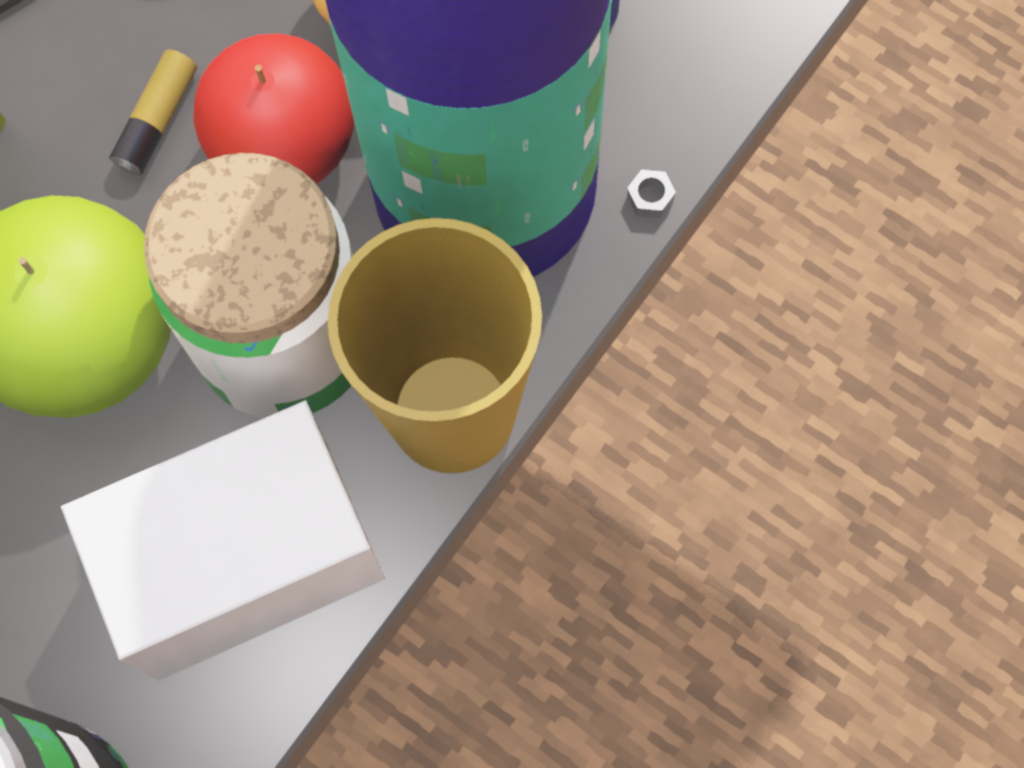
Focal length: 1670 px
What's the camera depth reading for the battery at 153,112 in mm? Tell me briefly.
Around 654 mm.
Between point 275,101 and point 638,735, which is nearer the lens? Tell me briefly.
Closer: point 275,101
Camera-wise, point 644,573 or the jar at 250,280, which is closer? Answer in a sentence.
The jar at 250,280 is closer.
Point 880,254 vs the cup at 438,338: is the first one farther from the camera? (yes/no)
yes
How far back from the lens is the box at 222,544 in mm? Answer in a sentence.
The camera is 557 mm from the box at 222,544.
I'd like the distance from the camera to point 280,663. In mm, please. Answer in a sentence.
The camera is 605 mm from point 280,663.
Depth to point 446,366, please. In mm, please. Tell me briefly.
Around 632 mm.
